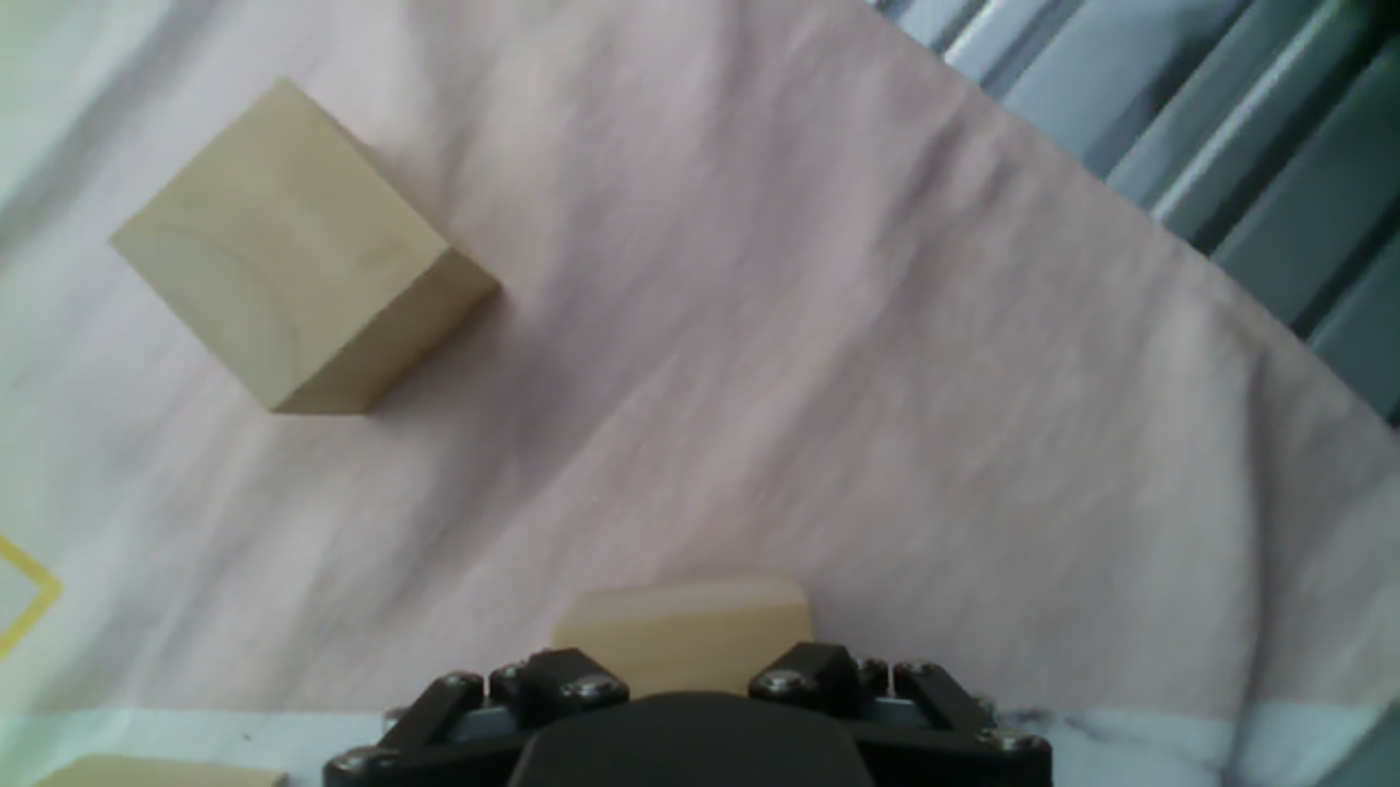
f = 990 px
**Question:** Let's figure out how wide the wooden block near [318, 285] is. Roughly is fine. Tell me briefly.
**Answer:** About 0.08 metres, judging by the image.

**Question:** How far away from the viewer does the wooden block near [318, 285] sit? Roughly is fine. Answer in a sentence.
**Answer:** The camera is 0.24 metres from the wooden block near [318, 285].

